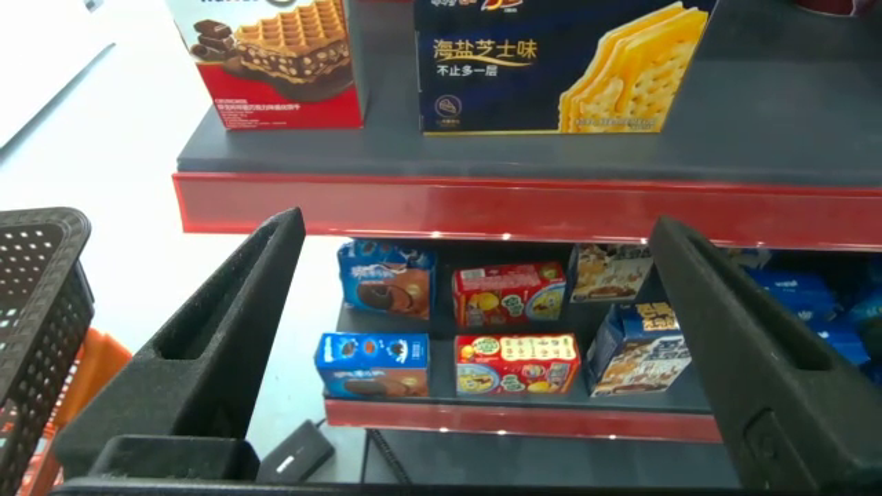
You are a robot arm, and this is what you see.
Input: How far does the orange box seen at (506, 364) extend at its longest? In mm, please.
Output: 146 mm.
